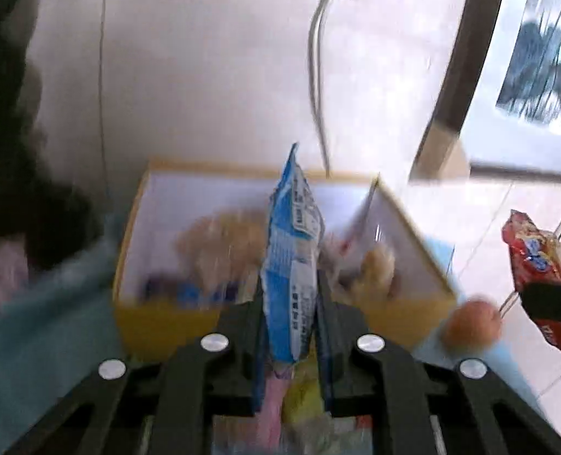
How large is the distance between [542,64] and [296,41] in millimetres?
457

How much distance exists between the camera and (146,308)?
24.0cm

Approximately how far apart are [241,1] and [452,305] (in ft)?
1.321

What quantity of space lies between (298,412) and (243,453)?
68mm

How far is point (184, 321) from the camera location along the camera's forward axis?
0.255 meters

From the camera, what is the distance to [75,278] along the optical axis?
0.335 m

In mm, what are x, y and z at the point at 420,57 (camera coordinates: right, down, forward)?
(200, -238, 402)

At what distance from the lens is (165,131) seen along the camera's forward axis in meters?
0.396

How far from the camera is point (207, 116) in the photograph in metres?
0.397

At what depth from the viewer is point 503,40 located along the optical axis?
0.363 metres

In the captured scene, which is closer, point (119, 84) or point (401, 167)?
point (119, 84)

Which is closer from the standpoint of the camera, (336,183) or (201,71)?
(201,71)

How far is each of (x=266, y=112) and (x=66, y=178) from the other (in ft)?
0.964

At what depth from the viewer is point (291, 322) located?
0.101 metres

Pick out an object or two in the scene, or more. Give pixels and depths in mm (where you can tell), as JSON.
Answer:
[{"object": "yellow box", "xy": [159, 327], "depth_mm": 257}, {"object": "blue-and-white packet", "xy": [290, 262]}, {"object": "light blue cloth", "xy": [34, 354], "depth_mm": 272}]

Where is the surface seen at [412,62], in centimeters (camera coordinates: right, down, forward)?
(18.7, -22.9, 40.5)

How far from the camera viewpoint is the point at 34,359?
0.269m

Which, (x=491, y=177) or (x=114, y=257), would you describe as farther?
(x=491, y=177)
